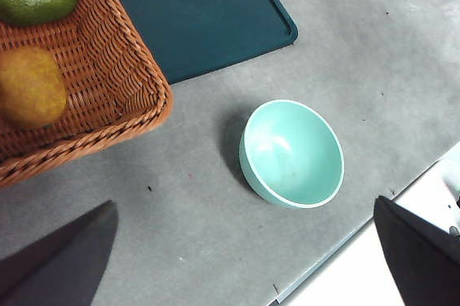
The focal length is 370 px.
### To put the yellowish fruit dead centre, is aiming the camera a bit more to the left the correct fix?
A: yes B: no
A

### If arms enter from the left and right edges of the photo and the nearer arm always does the grasp, should the right arm take the yellowish fruit?
A: no B: yes
A

